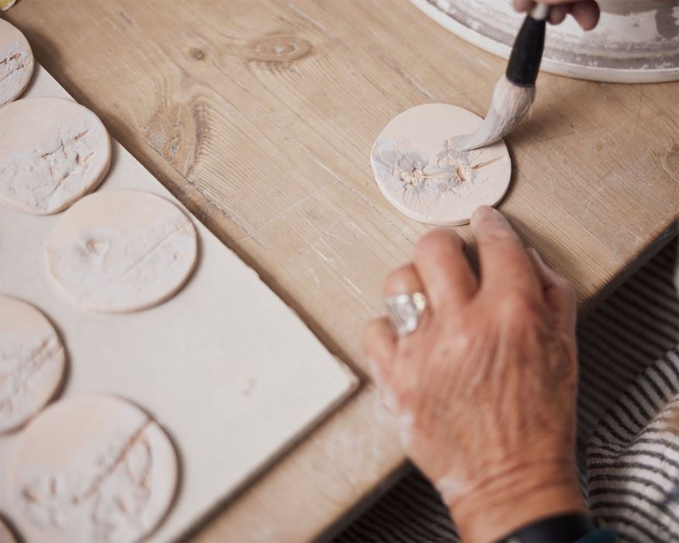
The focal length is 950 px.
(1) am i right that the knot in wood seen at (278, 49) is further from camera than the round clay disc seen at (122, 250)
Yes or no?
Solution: Yes.
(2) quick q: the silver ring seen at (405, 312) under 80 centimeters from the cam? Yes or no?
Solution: Yes.
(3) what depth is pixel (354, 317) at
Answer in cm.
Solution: 49.1 centimeters.
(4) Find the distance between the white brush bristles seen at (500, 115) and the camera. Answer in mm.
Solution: 503 millimeters.
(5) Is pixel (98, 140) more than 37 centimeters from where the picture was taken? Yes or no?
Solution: Yes.
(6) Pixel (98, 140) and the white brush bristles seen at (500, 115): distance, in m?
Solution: 0.217 meters.
